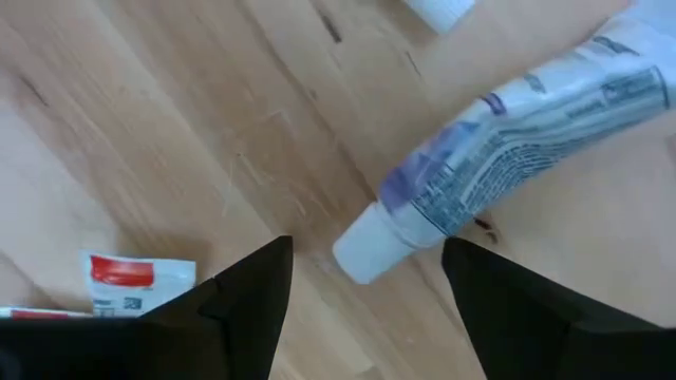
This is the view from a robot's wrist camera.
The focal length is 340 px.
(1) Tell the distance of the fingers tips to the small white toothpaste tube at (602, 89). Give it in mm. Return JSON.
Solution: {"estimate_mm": 71}
